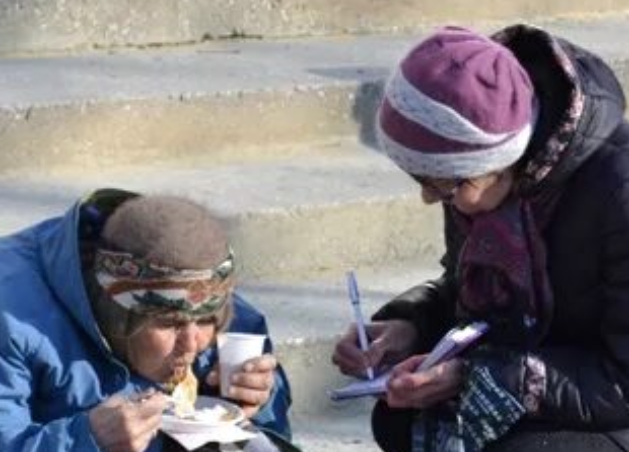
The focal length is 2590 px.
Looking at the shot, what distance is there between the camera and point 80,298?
13.4 feet

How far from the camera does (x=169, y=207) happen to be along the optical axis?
13.3 ft

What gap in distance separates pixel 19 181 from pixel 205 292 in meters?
1.76

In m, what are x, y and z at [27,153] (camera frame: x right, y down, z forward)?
(-0.63, -0.16, 5.76)

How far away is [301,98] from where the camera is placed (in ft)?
20.0

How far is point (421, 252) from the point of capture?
19.1ft

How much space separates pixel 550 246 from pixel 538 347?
18 cm

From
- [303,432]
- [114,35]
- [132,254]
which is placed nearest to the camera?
[132,254]

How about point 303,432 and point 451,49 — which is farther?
point 303,432

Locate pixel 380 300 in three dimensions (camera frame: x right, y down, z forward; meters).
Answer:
(0.14, 0.16, 5.45)

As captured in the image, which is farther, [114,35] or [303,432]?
[114,35]

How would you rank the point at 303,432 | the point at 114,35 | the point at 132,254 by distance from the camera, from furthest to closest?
the point at 114,35 → the point at 303,432 → the point at 132,254

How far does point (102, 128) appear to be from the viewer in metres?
5.84

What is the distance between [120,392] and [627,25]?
10.6 ft

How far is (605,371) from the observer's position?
4.27 m

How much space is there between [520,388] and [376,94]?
6.62 feet

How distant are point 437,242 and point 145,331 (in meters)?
1.87

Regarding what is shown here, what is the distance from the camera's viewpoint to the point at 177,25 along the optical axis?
21.1 ft

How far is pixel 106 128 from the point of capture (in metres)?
5.85

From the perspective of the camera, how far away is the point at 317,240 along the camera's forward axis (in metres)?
5.63

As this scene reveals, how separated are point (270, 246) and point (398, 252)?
36cm

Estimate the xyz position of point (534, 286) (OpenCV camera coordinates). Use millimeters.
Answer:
(370, 102, 4344)

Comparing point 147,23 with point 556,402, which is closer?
point 556,402
